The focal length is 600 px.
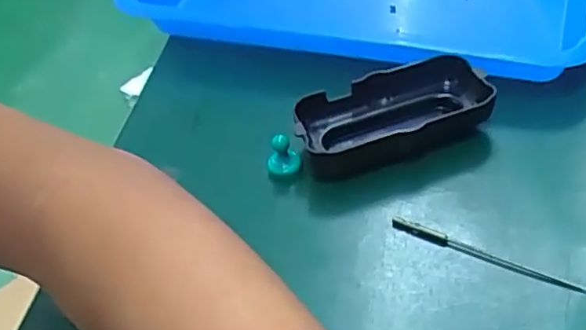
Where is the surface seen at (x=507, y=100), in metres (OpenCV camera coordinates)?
(0.133, -0.040, 0.360)

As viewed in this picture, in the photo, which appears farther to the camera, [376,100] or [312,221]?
[376,100]

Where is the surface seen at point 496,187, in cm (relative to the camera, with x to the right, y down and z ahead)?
(10.9, 1.2, 30.8)

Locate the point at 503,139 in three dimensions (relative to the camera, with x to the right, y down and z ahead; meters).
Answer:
(0.121, -0.015, 0.334)

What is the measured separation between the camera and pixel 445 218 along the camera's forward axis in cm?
29.9

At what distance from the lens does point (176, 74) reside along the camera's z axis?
438 mm

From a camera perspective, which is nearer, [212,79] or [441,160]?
[441,160]

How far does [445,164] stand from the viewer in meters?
0.327

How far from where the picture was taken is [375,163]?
1.067 ft

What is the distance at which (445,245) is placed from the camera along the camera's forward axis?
0.946 ft

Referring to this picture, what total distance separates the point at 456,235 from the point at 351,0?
355 mm

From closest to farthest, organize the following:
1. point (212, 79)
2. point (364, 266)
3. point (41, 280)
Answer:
point (41, 280)
point (364, 266)
point (212, 79)

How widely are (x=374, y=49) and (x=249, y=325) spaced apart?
230mm

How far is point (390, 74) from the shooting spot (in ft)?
1.188

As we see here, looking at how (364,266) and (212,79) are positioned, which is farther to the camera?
(212,79)

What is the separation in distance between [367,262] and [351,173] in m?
0.059

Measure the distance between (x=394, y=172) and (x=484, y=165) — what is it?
0.050 m

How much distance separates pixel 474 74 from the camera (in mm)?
349

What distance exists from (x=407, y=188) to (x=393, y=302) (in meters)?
0.074

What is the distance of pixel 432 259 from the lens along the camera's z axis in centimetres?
28.2

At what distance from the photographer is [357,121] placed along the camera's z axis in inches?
14.00

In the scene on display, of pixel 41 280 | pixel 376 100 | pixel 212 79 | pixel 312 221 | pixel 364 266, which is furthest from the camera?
pixel 212 79
